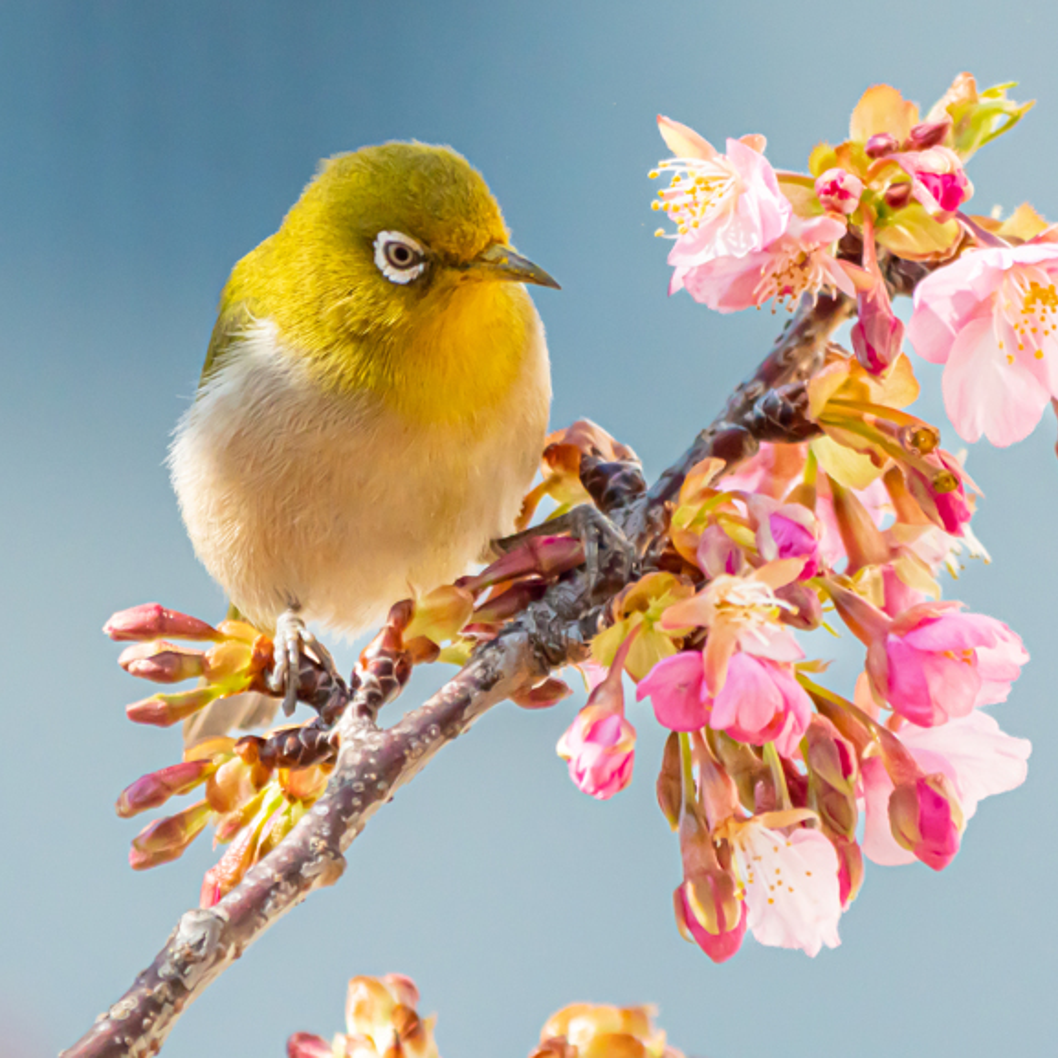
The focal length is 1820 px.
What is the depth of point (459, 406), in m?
0.263
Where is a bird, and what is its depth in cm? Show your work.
Location: (360, 402)
Edges: (246, 725), (450, 149)
Apparent span = √((450 − 246)² + (725 − 149)²) = 611 px
Real span ≈ 8.9 cm
Depth = focal length × real span ÷ apparent span = 1820 × 8.9 ÷ 611 = 26.5 cm
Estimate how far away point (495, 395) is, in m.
0.267
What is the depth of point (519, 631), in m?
0.203
